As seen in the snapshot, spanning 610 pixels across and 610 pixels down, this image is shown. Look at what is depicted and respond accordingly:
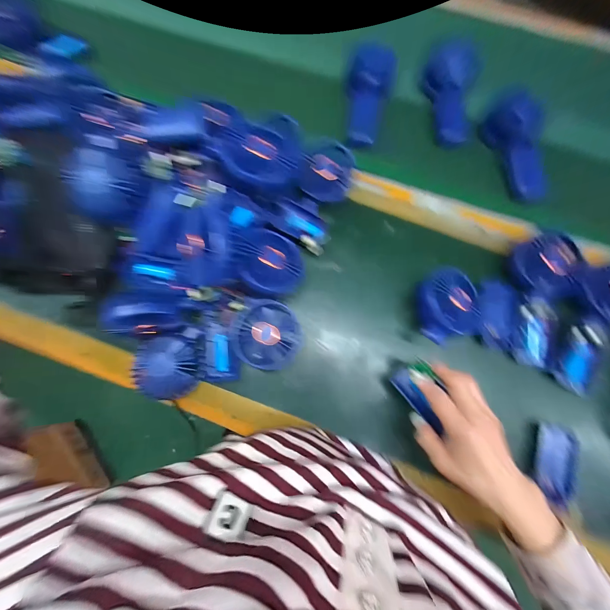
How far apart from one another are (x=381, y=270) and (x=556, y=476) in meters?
0.34

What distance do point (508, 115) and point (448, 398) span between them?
0.47 meters

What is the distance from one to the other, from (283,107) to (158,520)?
2.429 ft

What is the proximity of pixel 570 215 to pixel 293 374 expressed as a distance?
1376 mm

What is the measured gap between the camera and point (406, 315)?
374mm

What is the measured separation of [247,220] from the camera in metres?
0.33

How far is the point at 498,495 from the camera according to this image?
0.793 feet

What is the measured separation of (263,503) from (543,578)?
264 mm

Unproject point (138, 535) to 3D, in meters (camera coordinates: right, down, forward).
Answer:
(-0.089, 0.123, 0.142)

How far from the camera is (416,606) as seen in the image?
161mm

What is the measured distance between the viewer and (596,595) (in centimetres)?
21.6

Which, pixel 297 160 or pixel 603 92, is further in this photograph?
pixel 603 92

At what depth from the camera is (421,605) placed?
161mm

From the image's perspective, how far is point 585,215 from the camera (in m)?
1.02

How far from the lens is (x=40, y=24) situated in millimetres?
488

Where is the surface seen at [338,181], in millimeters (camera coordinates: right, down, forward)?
(49, -181, 388)

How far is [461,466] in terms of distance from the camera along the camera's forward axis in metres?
0.26

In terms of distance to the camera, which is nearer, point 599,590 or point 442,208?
point 599,590

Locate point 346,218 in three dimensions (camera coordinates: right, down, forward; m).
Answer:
(0.064, -0.132, 0.402)

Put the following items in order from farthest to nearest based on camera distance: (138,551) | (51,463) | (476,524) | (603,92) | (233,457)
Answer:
(603,92) > (476,524) > (51,463) > (233,457) > (138,551)

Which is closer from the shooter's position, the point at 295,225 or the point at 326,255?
the point at 295,225

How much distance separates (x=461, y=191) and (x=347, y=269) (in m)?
0.27

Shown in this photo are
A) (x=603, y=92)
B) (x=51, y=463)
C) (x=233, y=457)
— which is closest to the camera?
(x=233, y=457)
